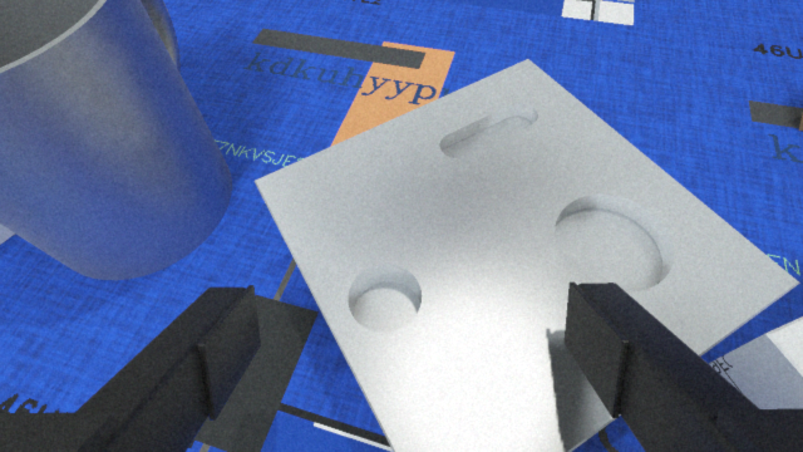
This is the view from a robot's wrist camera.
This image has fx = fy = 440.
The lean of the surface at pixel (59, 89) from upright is 0°.
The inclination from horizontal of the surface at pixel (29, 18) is 90°.
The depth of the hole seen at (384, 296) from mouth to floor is 1.2 centimeters.
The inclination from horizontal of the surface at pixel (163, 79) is 89°.
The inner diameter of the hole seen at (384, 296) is 2.2 centimeters.
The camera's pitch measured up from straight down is 33°.
